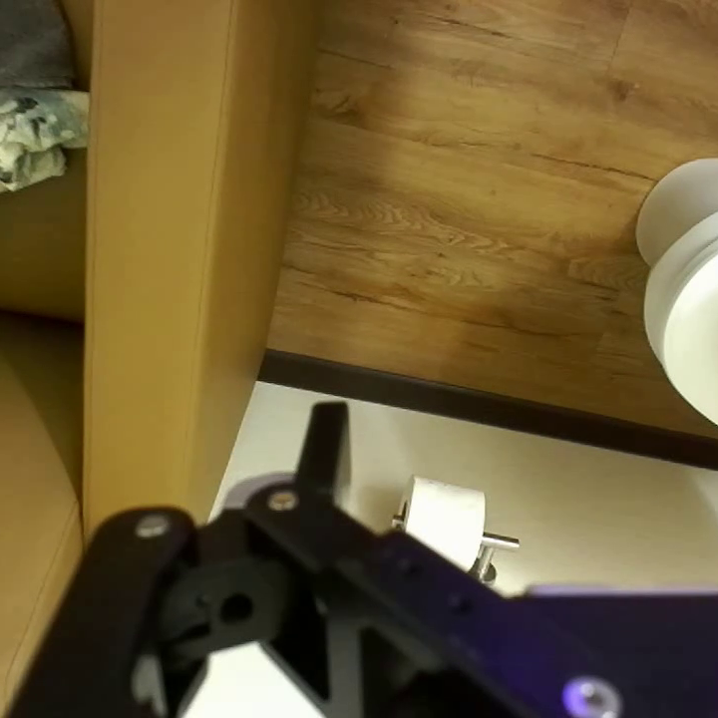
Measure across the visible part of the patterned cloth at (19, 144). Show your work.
True size ~ 9.5 cm
Endpoints: (1, 89), (33, 184)
Apparent size = sqrt((33 - 1)**2 + (184 - 89)**2) = 100 px
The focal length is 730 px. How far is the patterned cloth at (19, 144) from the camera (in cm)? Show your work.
Distance from the camera = focal length * true size / apparent size = 730 * 9.5 / 100 = 69.3 cm
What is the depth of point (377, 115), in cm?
124.3
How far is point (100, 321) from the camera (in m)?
0.650
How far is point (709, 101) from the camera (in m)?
1.243
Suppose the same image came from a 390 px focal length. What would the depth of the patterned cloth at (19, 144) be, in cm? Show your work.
Distance from the camera = focal length * true size / apparent size = 390 * 9.5 / 100 = 37.0 cm
